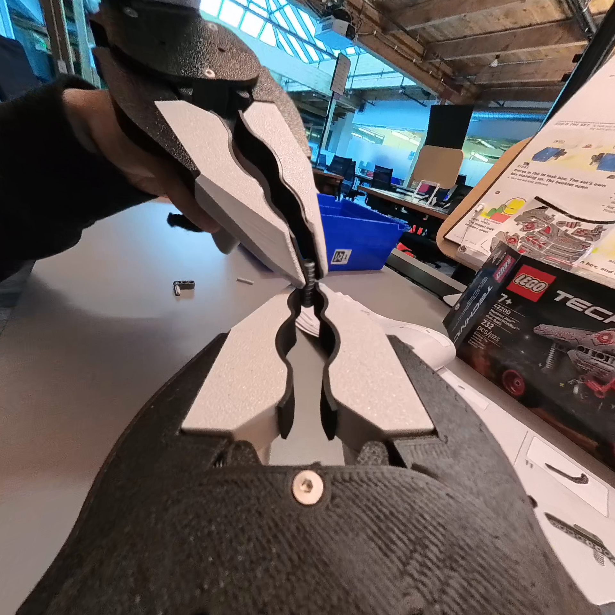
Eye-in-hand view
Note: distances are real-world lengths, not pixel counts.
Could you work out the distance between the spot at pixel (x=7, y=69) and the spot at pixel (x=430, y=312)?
approx. 135.4 centimeters

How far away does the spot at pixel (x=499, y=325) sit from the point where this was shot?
approx. 29.3 centimeters

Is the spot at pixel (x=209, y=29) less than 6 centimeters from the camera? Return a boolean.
false

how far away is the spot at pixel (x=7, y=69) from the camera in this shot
approx. 76.9 centimeters

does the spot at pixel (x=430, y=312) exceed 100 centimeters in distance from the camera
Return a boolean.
false

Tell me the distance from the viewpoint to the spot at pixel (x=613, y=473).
approx. 23.0 centimeters

